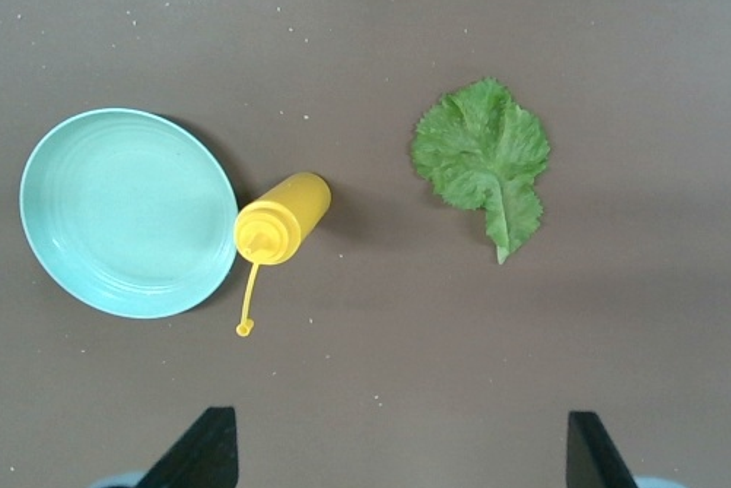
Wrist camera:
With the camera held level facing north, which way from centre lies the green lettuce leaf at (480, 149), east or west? east
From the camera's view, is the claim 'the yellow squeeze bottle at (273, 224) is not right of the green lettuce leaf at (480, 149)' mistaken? no
